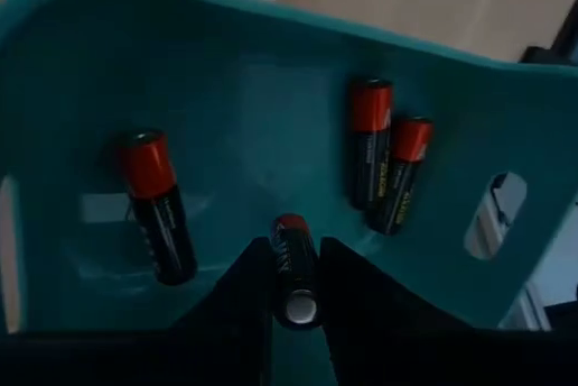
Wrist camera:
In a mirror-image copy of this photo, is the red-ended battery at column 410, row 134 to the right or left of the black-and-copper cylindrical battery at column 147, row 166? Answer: left
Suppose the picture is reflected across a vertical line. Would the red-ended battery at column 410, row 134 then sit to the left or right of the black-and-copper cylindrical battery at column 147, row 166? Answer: left
